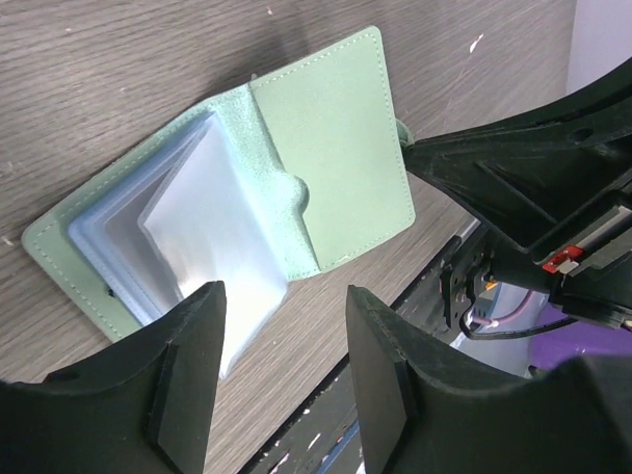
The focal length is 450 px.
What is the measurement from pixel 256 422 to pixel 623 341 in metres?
0.646

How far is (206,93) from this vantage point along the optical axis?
0.175m

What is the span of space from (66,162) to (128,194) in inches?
0.85

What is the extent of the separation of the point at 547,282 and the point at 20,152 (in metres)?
0.424

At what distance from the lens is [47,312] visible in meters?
0.145

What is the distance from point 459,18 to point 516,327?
17.75 inches

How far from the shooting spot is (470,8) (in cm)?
33.4

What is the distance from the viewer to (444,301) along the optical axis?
0.413 meters

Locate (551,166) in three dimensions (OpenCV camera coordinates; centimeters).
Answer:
(11.0, -3.3, 21.6)

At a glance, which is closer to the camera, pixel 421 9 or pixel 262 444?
pixel 262 444

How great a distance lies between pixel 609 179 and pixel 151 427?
0.212 meters

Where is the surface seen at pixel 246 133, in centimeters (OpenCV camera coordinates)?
(-2.8, -4.2, 18.1)

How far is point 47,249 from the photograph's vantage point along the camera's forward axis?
0.140m

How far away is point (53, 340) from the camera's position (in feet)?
0.489

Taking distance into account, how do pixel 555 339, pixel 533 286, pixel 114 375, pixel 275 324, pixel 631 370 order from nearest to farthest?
pixel 631 370, pixel 114 375, pixel 275 324, pixel 533 286, pixel 555 339

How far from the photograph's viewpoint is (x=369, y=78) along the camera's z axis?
189 millimetres

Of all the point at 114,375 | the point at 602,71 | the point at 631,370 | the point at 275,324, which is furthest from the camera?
the point at 602,71

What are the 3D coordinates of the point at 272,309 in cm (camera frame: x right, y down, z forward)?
(-2.1, 3.4, 21.1)

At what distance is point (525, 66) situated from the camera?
17.75 inches

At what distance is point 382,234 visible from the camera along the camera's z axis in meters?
0.232

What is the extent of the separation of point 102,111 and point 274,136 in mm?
67

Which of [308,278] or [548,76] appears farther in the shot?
[548,76]

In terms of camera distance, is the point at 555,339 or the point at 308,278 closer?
the point at 308,278
